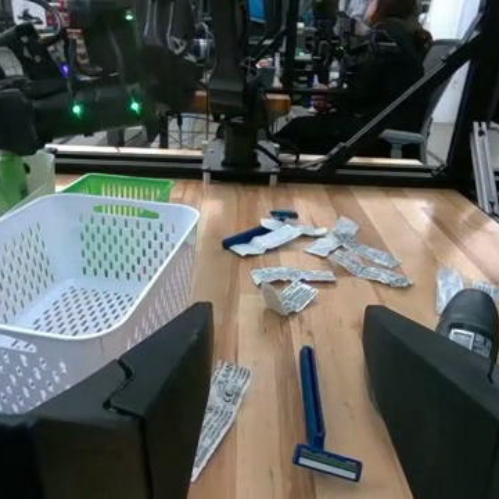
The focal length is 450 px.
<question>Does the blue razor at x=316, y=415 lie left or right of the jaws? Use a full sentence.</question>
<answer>The lateral correction needed for the blue razor at x=316, y=415 is to the right.</answer>
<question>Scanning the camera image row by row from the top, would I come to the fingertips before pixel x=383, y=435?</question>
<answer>Yes.</answer>
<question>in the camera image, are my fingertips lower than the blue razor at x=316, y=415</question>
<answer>No.</answer>
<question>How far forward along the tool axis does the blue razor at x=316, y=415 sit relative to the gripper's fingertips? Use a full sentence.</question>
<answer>The remaining forward travel before the fingers are even with the blue razor at x=316, y=415 is 126 millimeters.</answer>
